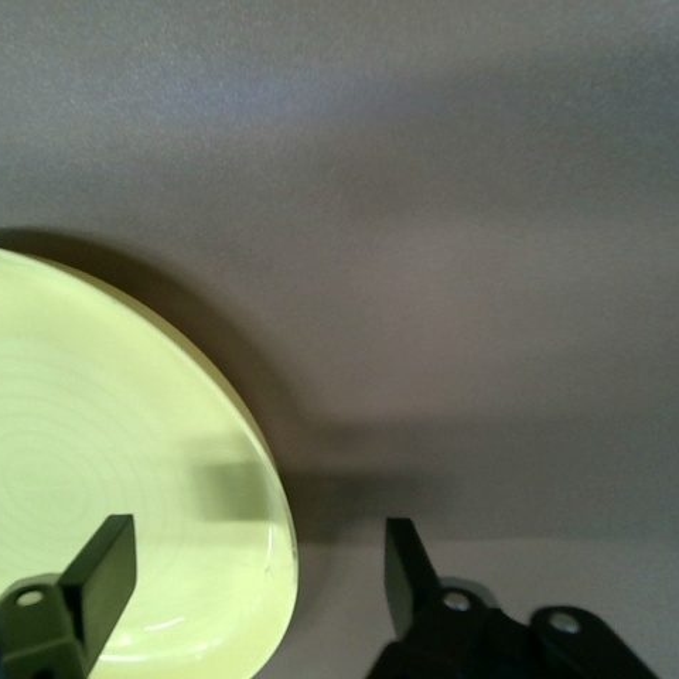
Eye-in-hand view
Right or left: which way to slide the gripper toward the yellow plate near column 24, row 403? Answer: left
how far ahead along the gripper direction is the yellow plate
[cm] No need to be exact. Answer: ~1cm
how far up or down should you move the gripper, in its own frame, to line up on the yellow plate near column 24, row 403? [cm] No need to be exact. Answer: up: 4cm
